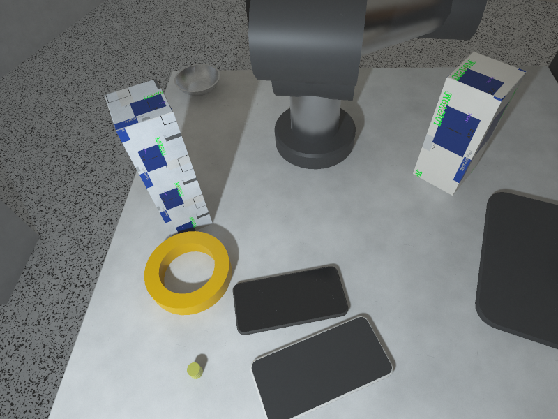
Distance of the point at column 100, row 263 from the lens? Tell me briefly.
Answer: The depth is 159.9 centimetres.
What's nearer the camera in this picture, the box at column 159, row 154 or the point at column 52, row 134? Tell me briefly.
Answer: That would be the box at column 159, row 154.
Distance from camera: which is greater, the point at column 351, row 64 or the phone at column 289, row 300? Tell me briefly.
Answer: The farther one is the phone at column 289, row 300.
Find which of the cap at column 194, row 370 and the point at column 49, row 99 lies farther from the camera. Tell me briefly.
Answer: The point at column 49, row 99.
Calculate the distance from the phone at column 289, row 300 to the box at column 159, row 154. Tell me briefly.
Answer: It's about 24.4 centimetres.
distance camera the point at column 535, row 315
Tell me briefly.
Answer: 47.0 centimetres or so.
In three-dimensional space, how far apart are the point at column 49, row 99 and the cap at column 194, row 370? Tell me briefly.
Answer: 236.6 centimetres
